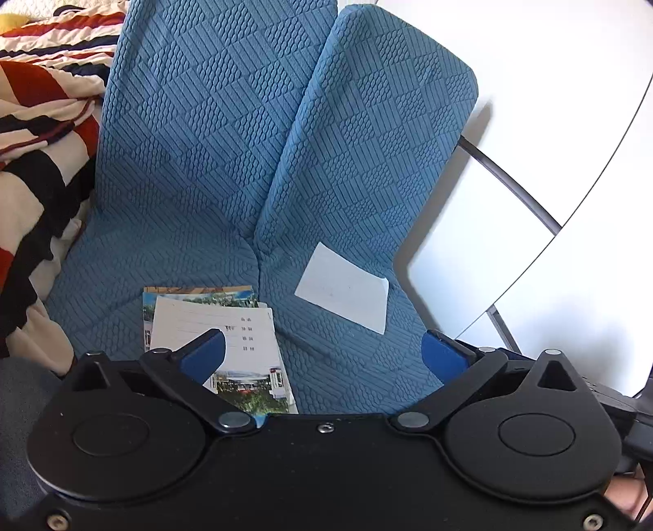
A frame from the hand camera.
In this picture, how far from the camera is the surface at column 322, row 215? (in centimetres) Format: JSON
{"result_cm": 65.8}
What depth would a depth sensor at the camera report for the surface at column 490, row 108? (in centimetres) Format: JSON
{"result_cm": 62.1}
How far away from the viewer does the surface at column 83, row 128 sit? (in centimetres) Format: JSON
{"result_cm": 42.8}
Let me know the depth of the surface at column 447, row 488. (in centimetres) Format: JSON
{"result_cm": 3.9}
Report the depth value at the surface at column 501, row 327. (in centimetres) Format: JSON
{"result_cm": 59.0}
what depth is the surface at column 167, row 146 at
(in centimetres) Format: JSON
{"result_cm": 48.5}
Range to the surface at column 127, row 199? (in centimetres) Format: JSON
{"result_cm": 50.9}
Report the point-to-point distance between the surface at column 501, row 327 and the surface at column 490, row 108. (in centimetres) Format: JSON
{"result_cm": 52.9}
